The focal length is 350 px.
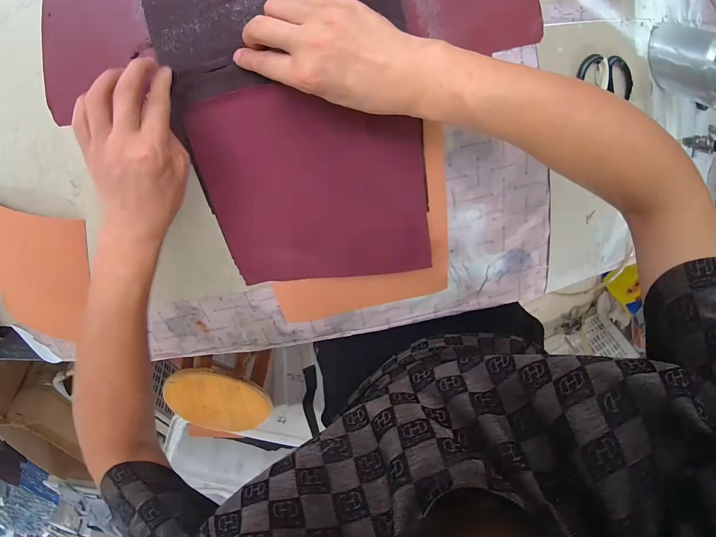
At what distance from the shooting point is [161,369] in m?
1.483

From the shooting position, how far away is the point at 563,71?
299 millimetres

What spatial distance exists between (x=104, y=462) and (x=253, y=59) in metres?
0.383

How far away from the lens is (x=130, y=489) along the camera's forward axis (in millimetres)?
206

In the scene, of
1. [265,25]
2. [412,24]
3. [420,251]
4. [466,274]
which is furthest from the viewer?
[466,274]

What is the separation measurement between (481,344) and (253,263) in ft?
1.053

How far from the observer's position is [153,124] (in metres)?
0.217

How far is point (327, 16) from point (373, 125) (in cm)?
12.2

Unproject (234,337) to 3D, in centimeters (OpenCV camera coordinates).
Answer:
(-16.7, 9.6, 45.6)

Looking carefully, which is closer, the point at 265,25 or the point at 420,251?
the point at 265,25

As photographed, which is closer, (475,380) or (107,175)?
(107,175)

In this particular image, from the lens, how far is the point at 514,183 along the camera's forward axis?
380 mm

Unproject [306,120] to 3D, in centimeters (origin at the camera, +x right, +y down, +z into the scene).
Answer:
(-4.6, -13.3, 29.6)

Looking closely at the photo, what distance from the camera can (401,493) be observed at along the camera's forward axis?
0.191 m

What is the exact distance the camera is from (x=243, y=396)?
79.2cm

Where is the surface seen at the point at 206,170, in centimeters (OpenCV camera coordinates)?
(-14.9, -9.5, 31.4)

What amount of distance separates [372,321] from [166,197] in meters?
0.307

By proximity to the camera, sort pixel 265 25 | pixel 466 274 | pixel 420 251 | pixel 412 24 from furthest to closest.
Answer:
pixel 466 274, pixel 420 251, pixel 412 24, pixel 265 25

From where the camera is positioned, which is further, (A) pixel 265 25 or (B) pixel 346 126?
(B) pixel 346 126

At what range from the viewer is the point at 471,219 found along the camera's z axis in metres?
0.400

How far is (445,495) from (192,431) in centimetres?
119.9

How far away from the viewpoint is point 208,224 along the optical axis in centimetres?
35.2

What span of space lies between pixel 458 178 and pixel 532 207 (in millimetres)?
117
